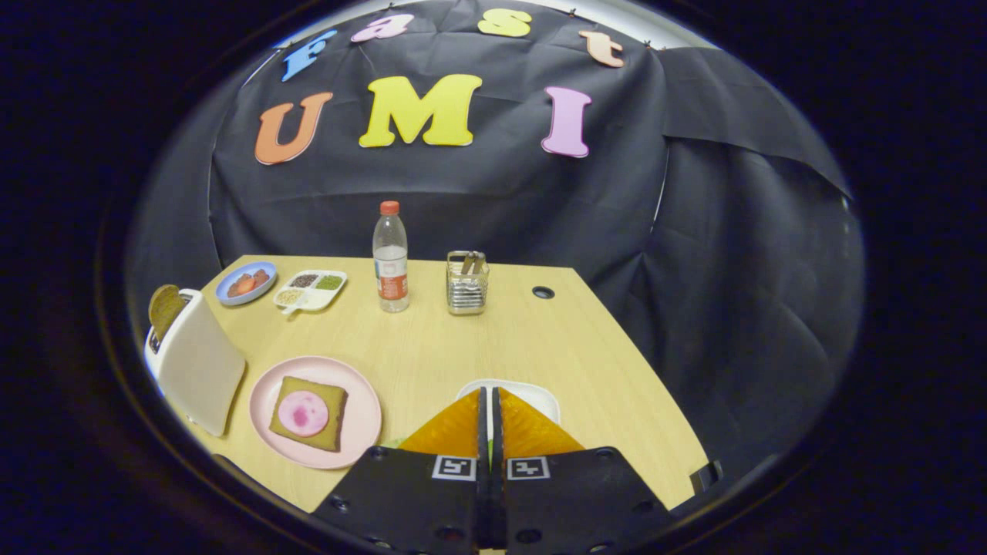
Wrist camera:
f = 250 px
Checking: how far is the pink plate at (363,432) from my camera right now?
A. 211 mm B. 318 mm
A.
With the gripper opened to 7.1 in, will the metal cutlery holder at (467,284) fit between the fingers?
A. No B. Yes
B.
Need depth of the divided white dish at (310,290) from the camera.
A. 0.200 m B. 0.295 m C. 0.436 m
C.
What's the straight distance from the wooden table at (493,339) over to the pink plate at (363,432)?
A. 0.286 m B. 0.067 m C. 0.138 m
A.
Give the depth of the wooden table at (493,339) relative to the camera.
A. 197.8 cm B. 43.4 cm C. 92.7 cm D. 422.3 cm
B.
